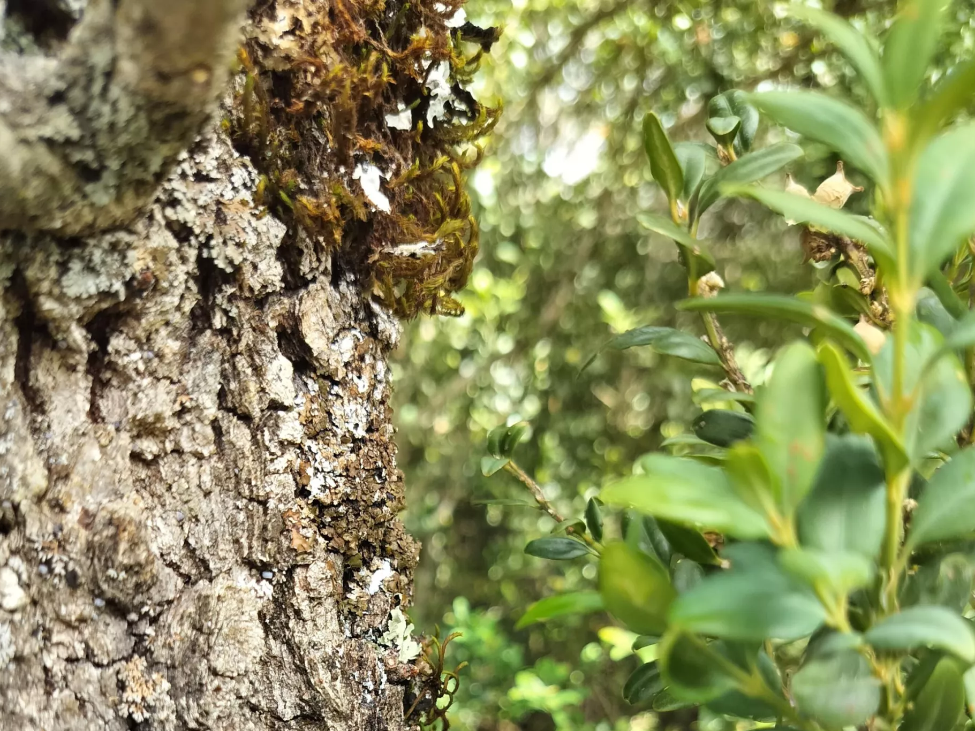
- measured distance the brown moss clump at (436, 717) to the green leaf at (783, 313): 0.104 m
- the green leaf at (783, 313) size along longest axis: 0.021 m
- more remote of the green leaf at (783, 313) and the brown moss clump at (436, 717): The brown moss clump
